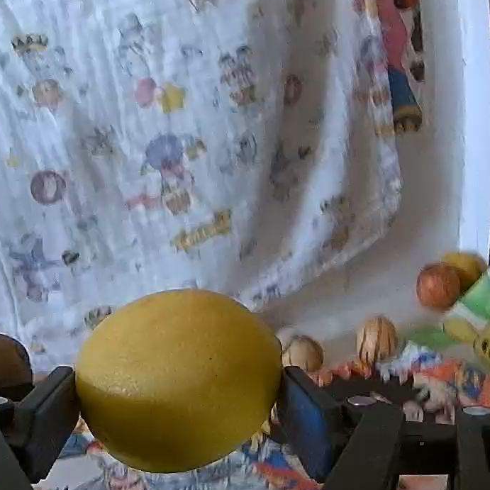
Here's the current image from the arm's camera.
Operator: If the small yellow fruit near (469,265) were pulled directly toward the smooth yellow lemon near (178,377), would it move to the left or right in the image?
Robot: Left
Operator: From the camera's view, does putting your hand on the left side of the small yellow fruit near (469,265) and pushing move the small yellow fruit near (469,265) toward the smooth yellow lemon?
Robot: No
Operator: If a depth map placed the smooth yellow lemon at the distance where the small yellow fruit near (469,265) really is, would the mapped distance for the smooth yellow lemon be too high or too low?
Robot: Too high
